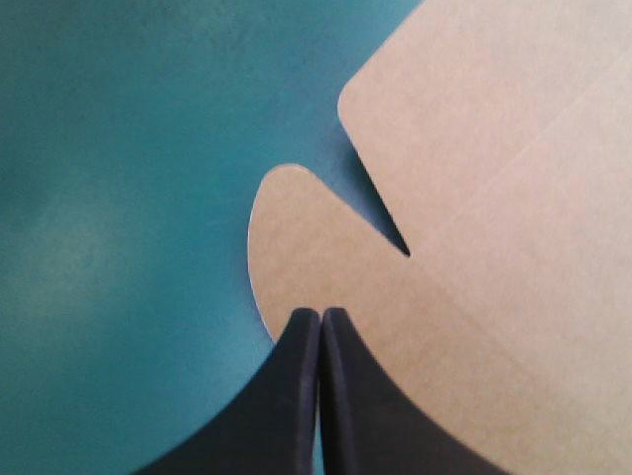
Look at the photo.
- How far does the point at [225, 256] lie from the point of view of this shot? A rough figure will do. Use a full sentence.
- From the viewpoint of this photo, the point at [225, 256] is 32 cm away.
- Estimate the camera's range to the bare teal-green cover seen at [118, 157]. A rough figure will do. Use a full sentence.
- As far as I can tell, the bare teal-green cover seen at [118, 157] is 34 cm from the camera.
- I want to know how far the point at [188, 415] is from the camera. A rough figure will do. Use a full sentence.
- In this image, the depth of the point at [188, 415] is roughly 30 cm.
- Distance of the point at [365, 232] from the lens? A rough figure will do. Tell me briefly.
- The depth of the point at [365, 232] is 28 cm.
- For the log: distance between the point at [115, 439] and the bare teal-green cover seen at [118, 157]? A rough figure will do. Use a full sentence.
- The straight-line distance between the point at [115, 439] and the bare teal-green cover seen at [118, 157] is 18 cm.
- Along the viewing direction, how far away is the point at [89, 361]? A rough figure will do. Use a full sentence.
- Along the camera's viewing axis, the point at [89, 361] is 31 cm out.
